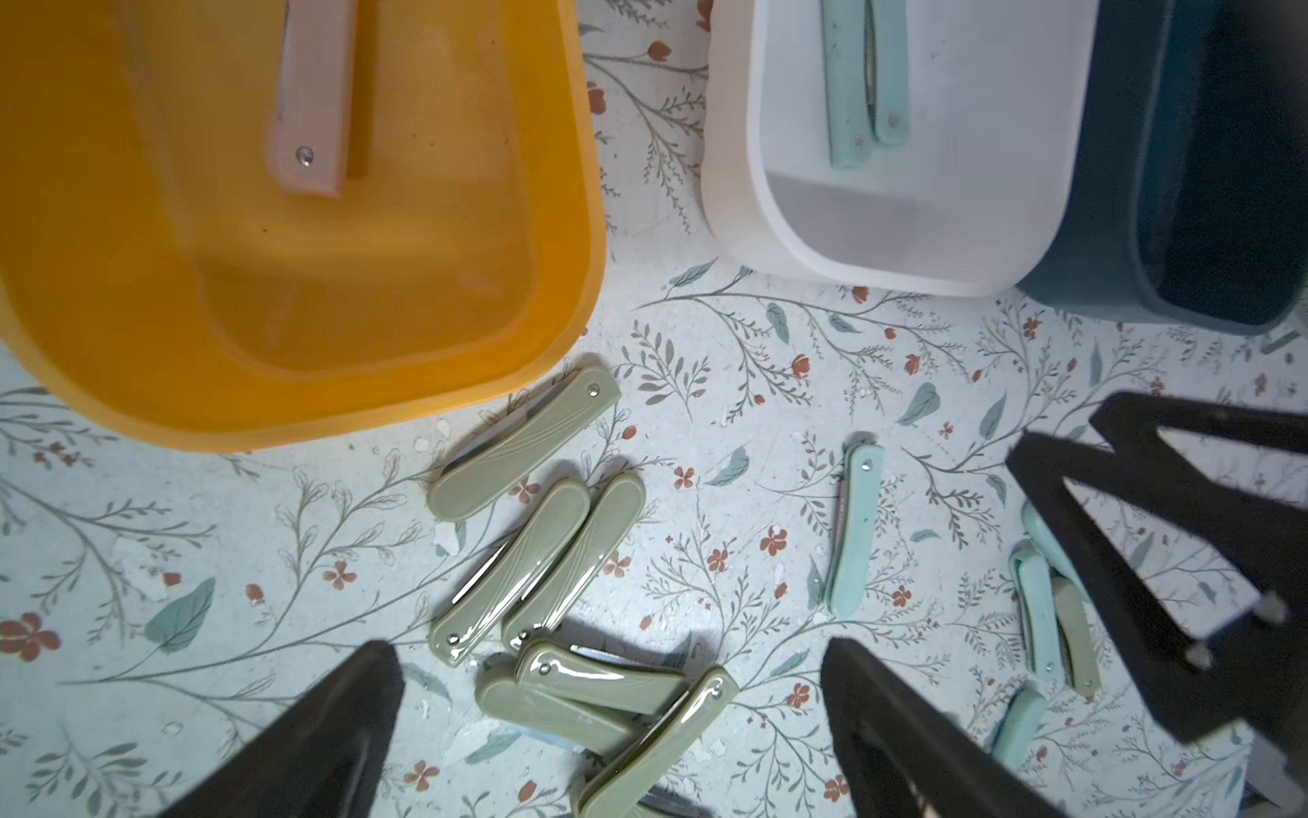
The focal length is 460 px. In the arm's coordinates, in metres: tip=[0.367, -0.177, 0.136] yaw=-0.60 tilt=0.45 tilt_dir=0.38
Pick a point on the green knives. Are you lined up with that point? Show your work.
Green knives: pixel (509, 567)
Where the gripper would land: (554, 492)
Offset right in the picture ≈ -0.022 m
Offset up in the picture ≈ -0.032 m
Picture right, in the arm's axes = (cos(yaw), sin(yaw)) = (cos(-0.60), sin(-0.60)) = (0.825, -0.565)
Picture up, in the arm's axes = (-sin(yaw), cos(yaw)) = (0.565, 0.825)
Move = offset right · picture right + offset up · picture up = -0.022 · (0.825, -0.565) + (-0.032) · (0.565, 0.825) = (-0.036, -0.014) m
Target = tip + move = (0.367, -0.177) + (-0.036, -0.014) = (0.331, -0.191) m
Distance to move = √((-0.036)² + (-0.014)²) = 0.039 m
Lined up (within 0.02 m)? 0.039 ≥ 0.02, so no
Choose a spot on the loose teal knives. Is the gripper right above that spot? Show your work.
Loose teal knives: pixel (1037, 608)
Where the gripper would land: (554, 492)
Offset right in the picture ≈ 0.314 m
Offset up in the picture ≈ -0.098 m
Picture right, in the arm's axes = (cos(yaw), sin(yaw)) = (cos(-0.60), sin(-0.60)) = (0.825, -0.565)
Picture up, in the arm's axes = (-sin(yaw), cos(yaw)) = (0.565, 0.825)
Move = offset right · picture right + offset up · picture up = 0.314 · (0.825, -0.565) + (-0.098) · (0.565, 0.825) = (0.204, -0.258) m
Target = tip + move = (0.367, -0.177) + (0.204, -0.258) = (0.571, -0.435) m
Distance to move = √(0.204² + (-0.258)²) = 0.329 m
Lined up (within 0.02 m)? 0.329 ≥ 0.02, so no
